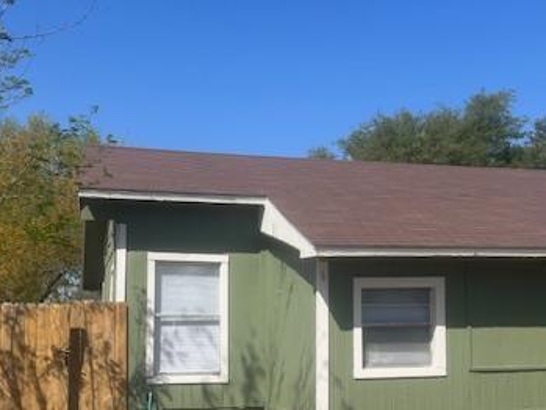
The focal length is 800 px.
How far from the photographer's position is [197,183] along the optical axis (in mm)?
10664

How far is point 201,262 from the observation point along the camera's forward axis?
34.6 feet

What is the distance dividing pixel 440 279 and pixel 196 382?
3.41m

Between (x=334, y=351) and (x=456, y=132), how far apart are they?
24351mm

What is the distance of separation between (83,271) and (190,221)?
6811mm

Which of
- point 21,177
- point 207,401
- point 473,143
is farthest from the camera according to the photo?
point 473,143

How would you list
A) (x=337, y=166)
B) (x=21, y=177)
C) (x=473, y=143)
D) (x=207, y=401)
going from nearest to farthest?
1. (x=21, y=177)
2. (x=207, y=401)
3. (x=337, y=166)
4. (x=473, y=143)

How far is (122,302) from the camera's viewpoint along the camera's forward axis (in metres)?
10.1

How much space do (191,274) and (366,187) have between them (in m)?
2.93

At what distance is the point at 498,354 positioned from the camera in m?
9.43

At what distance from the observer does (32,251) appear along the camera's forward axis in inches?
715

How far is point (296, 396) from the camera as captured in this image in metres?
9.39

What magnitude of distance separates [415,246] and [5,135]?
11820 mm

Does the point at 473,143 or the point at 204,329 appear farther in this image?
the point at 473,143

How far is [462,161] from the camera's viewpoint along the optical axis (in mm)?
31084

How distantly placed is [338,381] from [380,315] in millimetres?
961

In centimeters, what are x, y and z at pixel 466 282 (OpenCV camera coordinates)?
(231, 92, 950)

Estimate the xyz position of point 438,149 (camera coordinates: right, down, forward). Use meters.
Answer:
(6.50, -2.16, 31.66)

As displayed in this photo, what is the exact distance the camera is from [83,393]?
9963mm

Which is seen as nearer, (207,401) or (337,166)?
(207,401)

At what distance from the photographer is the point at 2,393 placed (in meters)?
9.78

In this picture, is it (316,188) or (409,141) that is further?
(409,141)

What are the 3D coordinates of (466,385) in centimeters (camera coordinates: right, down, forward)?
(227, 211, 923)
